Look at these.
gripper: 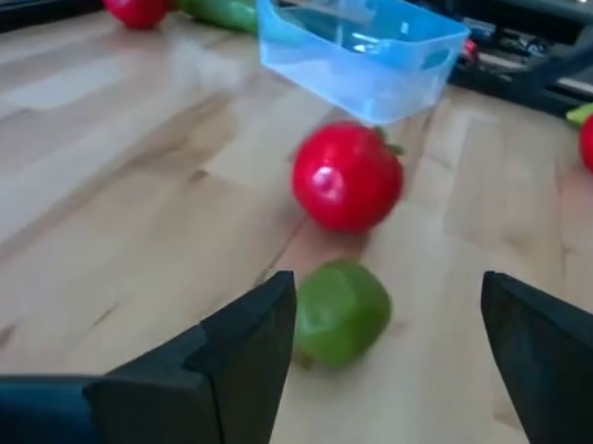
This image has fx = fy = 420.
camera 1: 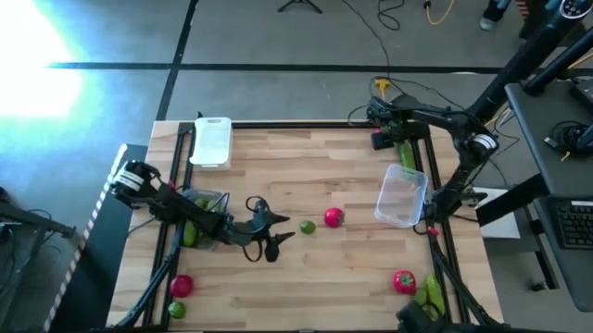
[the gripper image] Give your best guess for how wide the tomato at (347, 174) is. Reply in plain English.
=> My estimate is 6.1 cm.
